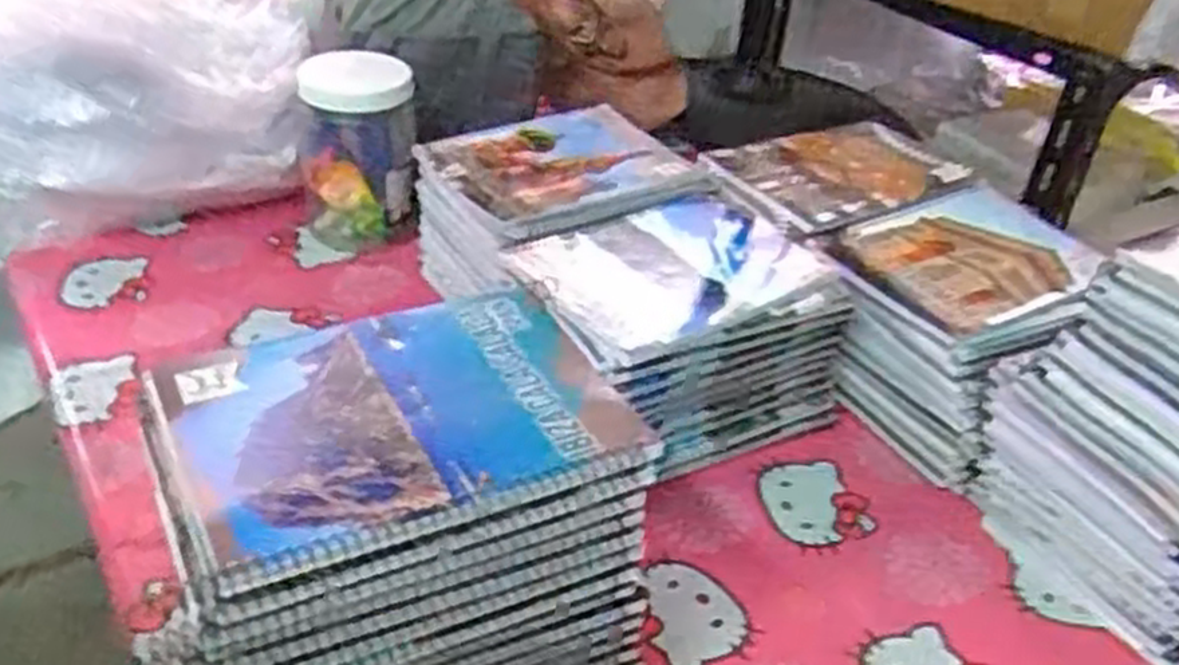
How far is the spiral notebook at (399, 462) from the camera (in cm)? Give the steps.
Edge pixels: (179, 533), (622, 397)
Actual size ≈ 21.8 cm
Size in pixels = √((622 - 179)² + (533 - 397)²) = 463 px
Focal length ≈ 1070 px
Distance from the camera = focal length · actual size / size in pixels = 1070 · 21.8 / 463 = 50.4 cm
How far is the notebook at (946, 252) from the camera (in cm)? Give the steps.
Edge pixels: (868, 221), (1071, 317)
Actual size ≈ 16.8 cm
Size in pixels = √((1071 - 868)² + (317 - 221)²) = 225 px
Distance from the camera = focal length · actual size / size in pixels = 1070 · 16.8 / 225 = 79.9 cm
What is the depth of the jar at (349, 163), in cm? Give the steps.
Edge pixels: (354, 49), (360, 251)
Actual size ≈ 18.0 cm
Size in pixels = √((360 - 354)² + (251 - 49)²) = 202 px
Distance from the camera = focal length · actual size / size in pixels = 1070 · 18.0 / 202 = 95.3 cm
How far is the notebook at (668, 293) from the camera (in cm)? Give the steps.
Edge pixels: (502, 255), (834, 279)
Actual size ≈ 23.8 cm
Size in pixels = √((834 - 502)² + (279 - 255)²) = 333 px
Distance from the camera = focal length · actual size / size in pixels = 1070 · 23.8 / 333 = 76.5 cm
